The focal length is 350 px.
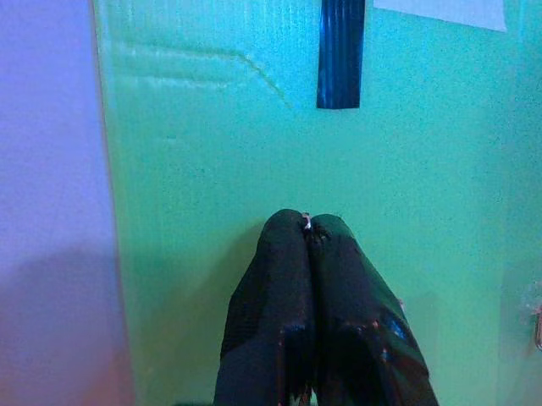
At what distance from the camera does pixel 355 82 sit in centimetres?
11.4

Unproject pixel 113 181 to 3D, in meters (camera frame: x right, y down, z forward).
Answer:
(-0.043, -0.006, 0.092)

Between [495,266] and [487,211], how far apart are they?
1.19 inches

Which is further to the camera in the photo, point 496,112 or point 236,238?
point 496,112

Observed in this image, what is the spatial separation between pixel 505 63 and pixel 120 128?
0.493ft

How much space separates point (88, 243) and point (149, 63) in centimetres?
5.1

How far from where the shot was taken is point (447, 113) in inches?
5.24

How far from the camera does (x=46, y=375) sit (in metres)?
0.096

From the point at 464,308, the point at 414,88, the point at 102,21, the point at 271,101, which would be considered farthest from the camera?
the point at 464,308

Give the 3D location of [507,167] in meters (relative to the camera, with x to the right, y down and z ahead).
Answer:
(0.105, -0.016, 0.154)

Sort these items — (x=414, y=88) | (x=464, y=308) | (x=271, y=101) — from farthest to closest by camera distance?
(x=464, y=308), (x=414, y=88), (x=271, y=101)

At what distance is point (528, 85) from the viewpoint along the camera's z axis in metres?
0.149

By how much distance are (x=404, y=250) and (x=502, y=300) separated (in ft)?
0.253

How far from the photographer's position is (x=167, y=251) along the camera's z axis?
99 mm

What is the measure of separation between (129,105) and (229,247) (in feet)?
0.160

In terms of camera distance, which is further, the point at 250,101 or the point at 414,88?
the point at 414,88

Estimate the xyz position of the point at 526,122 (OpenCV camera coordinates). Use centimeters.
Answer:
(11.3, -3.7, 15.3)

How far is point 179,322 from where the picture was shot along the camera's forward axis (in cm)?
10.6

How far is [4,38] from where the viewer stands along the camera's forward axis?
8.0 centimetres

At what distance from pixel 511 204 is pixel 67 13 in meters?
0.184

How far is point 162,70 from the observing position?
0.296 ft

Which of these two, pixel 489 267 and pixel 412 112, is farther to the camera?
pixel 489 267

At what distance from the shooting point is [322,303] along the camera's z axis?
6.5cm
